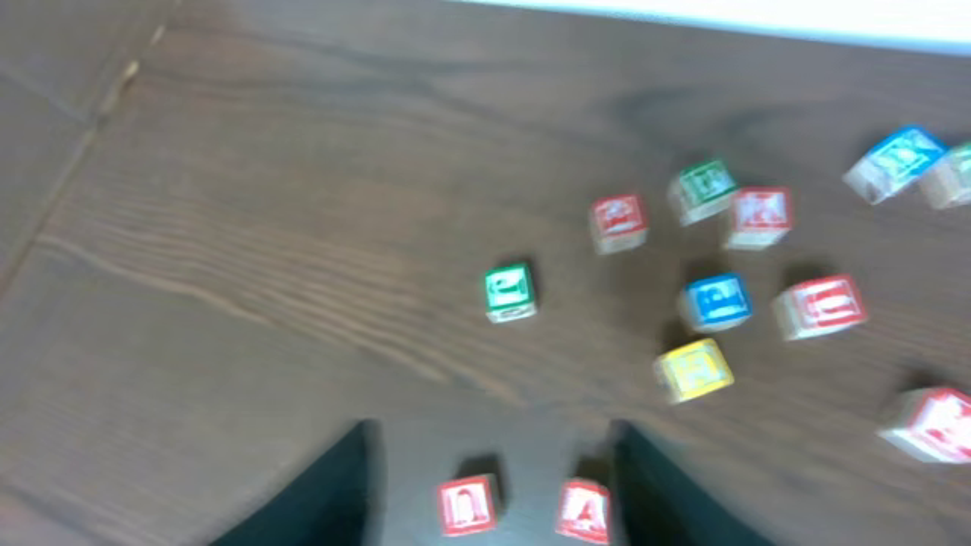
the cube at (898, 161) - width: 31 millimeters.
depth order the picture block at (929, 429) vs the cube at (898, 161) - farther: The cube.
